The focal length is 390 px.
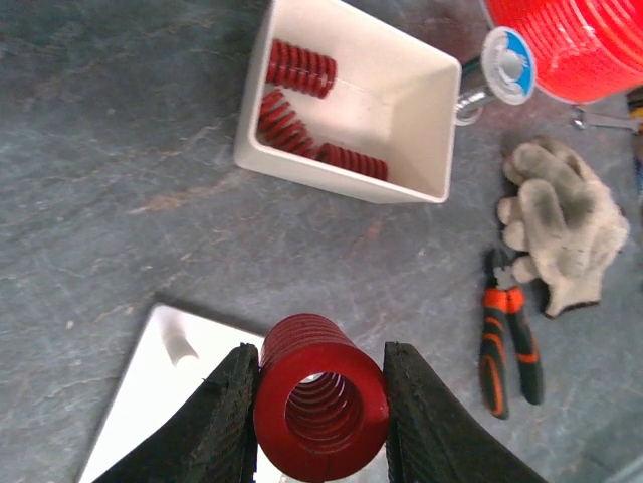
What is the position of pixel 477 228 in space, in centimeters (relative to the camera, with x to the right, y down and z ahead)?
(14.8, -1.6, 38.6)

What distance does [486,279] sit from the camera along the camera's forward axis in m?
0.39

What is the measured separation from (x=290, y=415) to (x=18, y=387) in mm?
216

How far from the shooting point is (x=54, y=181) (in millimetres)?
236

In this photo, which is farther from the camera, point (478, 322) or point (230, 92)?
point (478, 322)

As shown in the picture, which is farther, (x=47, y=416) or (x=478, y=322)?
(x=478, y=322)

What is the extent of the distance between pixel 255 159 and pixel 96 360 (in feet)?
0.52

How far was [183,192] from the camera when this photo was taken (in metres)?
0.27

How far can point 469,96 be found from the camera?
337 mm

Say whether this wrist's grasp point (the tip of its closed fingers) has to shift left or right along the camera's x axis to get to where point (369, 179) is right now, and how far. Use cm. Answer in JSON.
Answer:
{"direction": "right", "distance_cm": 2.6}

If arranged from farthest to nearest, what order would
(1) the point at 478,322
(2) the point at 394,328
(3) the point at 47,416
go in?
(1) the point at 478,322 → (2) the point at 394,328 → (3) the point at 47,416

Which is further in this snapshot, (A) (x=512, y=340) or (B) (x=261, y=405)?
(A) (x=512, y=340)

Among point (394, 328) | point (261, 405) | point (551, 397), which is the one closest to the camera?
point (261, 405)

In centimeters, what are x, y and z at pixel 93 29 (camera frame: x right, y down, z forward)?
(-15.1, -13.9, 25.0)

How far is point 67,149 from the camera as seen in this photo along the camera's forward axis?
0.24 metres

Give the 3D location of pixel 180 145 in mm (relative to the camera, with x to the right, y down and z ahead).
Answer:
(-101, -69, 269)

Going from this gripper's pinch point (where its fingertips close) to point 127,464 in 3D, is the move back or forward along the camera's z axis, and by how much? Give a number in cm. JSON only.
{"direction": "back", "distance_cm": 4.2}

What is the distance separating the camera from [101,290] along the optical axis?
0.24 metres

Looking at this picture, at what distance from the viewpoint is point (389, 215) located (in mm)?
341

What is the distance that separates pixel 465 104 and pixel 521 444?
0.34 meters

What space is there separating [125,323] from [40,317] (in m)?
0.04

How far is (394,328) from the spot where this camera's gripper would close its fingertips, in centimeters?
25.0

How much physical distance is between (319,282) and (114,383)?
15.4 centimetres

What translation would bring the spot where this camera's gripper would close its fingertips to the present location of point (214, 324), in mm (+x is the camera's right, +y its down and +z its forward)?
(-75, 18, 162)

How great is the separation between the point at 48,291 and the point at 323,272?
0.18 meters

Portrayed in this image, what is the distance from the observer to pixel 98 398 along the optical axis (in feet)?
0.78

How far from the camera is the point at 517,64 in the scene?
33.2 centimetres
